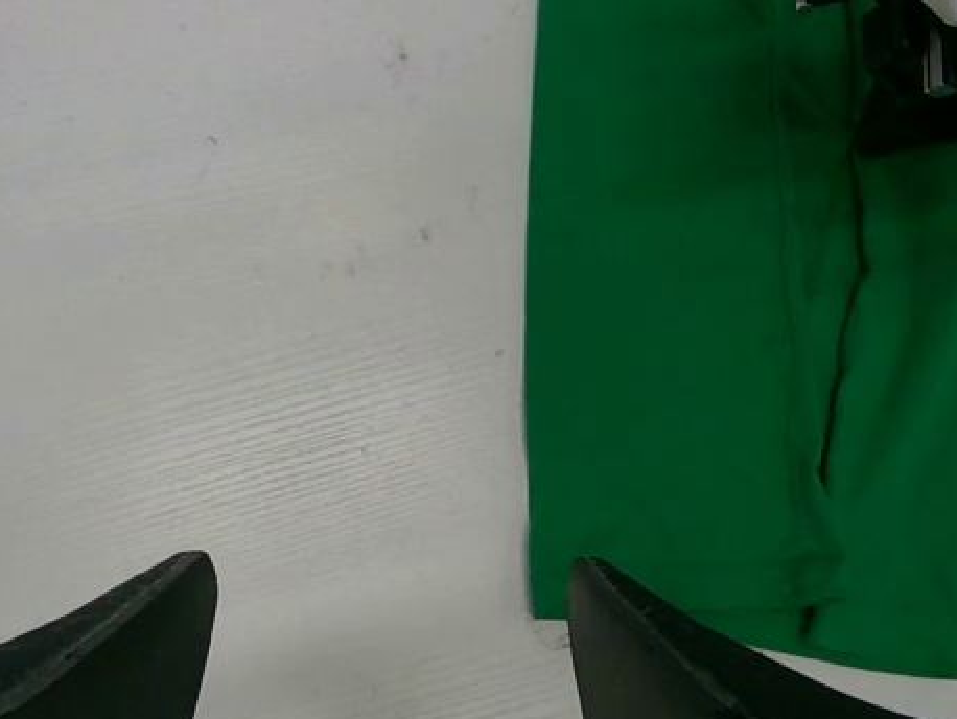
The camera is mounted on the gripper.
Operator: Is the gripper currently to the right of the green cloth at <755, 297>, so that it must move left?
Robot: Nope.
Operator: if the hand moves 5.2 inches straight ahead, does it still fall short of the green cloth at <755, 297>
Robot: Yep.
